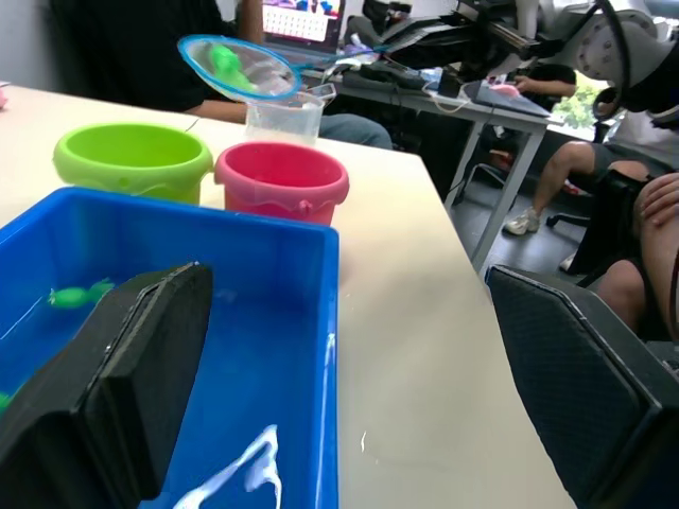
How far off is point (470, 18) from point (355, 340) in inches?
10.25

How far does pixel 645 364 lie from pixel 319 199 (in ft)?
1.01

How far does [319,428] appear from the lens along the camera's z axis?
17.7 cm

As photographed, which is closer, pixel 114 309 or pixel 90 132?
pixel 114 309

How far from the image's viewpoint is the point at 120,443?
0.201ft

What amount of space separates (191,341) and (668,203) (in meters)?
1.02

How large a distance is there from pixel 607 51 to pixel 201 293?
39.9cm

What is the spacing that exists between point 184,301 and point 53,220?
0.26 metres

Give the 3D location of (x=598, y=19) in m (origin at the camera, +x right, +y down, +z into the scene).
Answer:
(0.213, -0.191, 0.331)

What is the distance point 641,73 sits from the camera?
344 millimetres

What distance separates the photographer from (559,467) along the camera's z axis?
0.07 meters

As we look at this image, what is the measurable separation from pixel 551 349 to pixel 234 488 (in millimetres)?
191

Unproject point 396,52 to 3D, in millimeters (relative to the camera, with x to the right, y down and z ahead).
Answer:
(45, -151, 308)

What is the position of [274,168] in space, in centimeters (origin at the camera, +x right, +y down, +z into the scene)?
(-6.4, -9.1, 43.7)

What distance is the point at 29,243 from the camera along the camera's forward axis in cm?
26.0

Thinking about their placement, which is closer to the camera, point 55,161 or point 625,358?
point 625,358

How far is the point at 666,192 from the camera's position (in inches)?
32.62

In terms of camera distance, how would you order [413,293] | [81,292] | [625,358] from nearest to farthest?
[625,358] < [81,292] < [413,293]

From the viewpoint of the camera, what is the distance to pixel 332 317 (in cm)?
24.2

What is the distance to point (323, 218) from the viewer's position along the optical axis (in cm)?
37.4

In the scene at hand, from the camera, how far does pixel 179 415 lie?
0.08 meters

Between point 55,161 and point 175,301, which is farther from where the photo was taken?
point 55,161

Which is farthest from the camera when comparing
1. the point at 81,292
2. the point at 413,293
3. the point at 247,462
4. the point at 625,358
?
the point at 413,293
